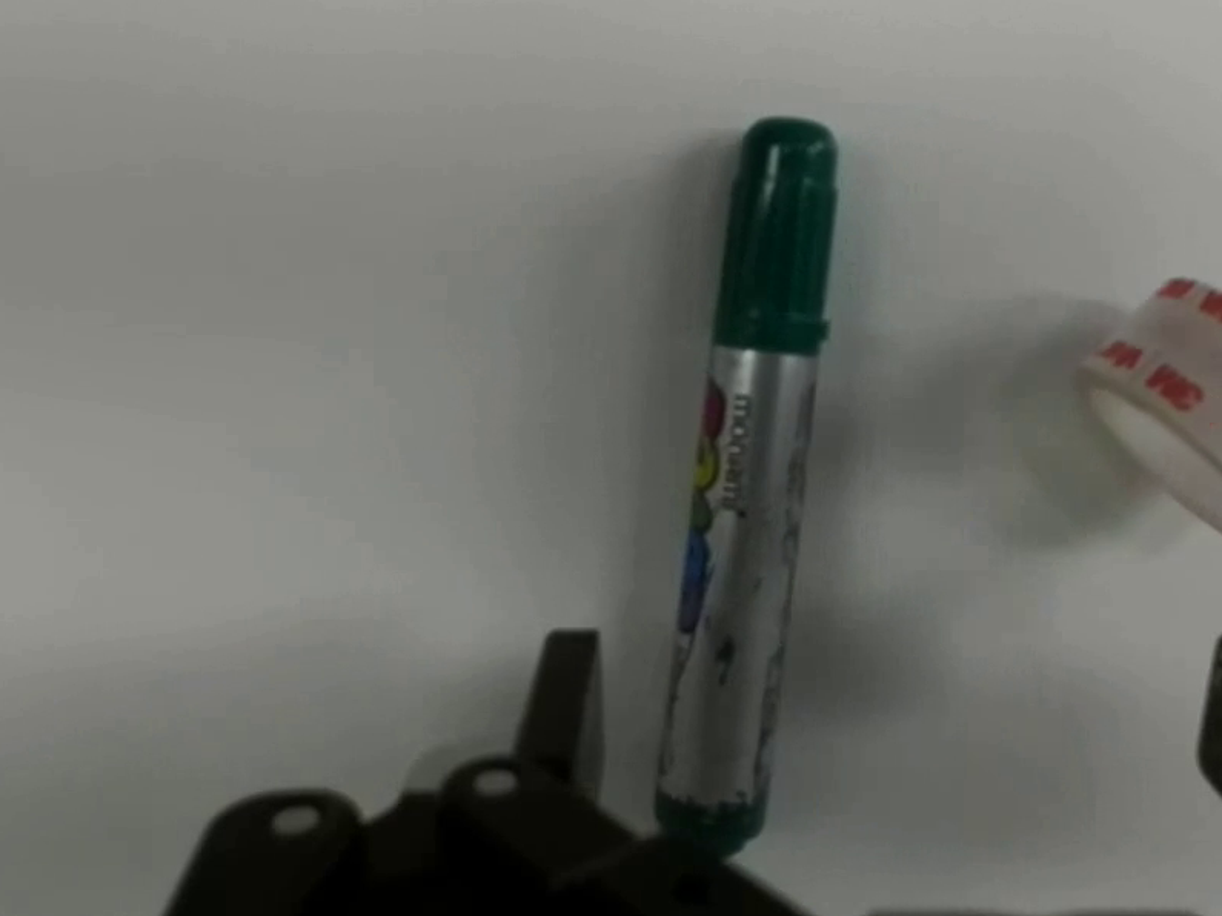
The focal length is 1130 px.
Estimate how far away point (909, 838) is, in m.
0.21
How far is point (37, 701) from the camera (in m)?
0.19
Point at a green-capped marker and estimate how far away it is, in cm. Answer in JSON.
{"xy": [743, 563], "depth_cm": 17.7}
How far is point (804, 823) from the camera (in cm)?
21.2
